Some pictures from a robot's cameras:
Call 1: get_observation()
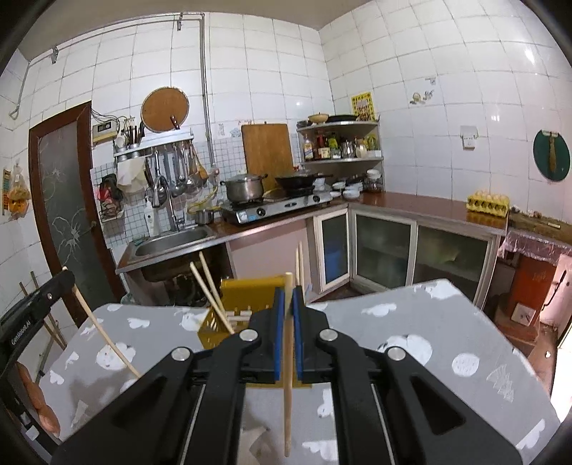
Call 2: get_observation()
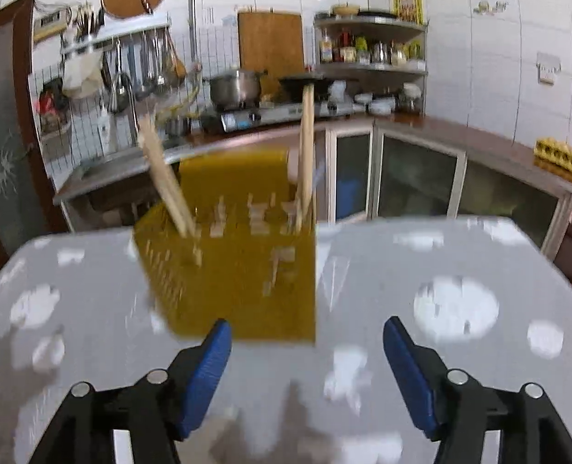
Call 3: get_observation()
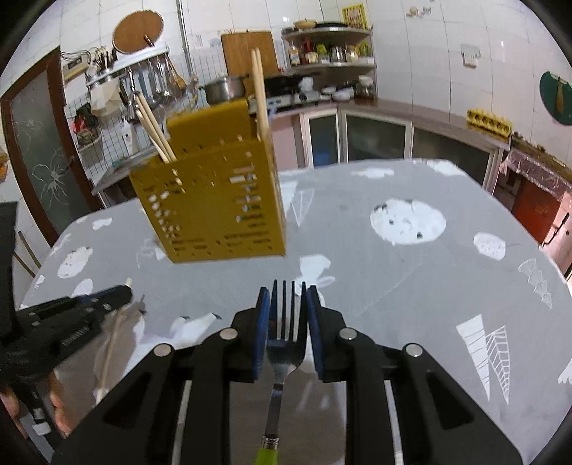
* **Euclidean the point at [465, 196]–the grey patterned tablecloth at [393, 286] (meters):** 0.26
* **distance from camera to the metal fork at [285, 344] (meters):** 0.11
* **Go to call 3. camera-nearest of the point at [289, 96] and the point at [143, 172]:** point at [143, 172]
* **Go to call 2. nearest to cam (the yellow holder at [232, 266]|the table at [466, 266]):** yellow holder
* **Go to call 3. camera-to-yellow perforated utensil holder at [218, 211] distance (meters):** 0.22
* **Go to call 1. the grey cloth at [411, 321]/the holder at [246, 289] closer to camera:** holder
